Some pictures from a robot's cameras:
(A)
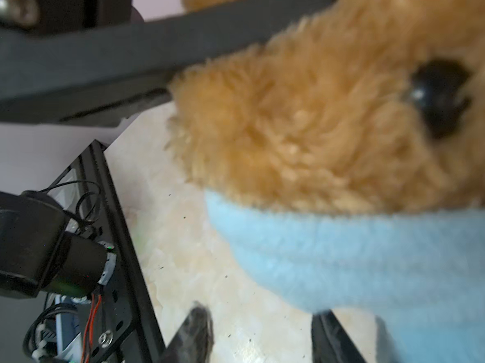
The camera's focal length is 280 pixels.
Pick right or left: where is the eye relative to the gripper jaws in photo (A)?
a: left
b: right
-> b
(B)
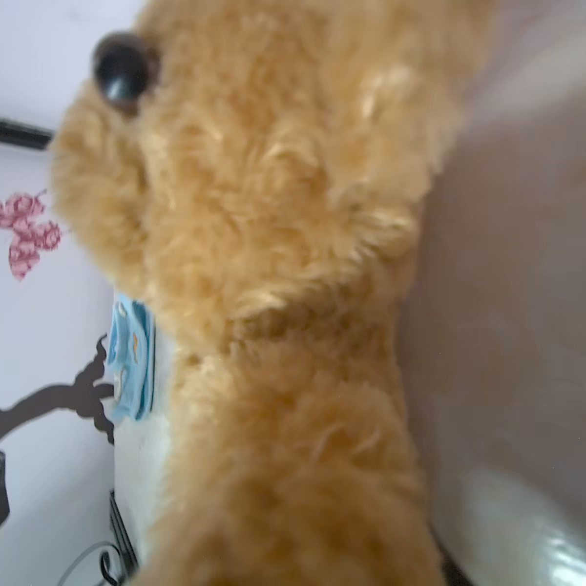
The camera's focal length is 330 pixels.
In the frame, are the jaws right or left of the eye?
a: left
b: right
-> b
